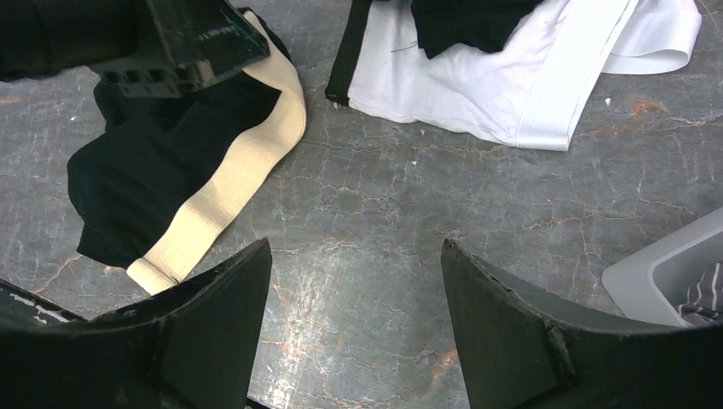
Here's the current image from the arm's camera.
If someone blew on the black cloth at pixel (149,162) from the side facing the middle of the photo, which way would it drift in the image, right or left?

left

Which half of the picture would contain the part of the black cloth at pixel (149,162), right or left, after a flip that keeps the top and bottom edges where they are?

right

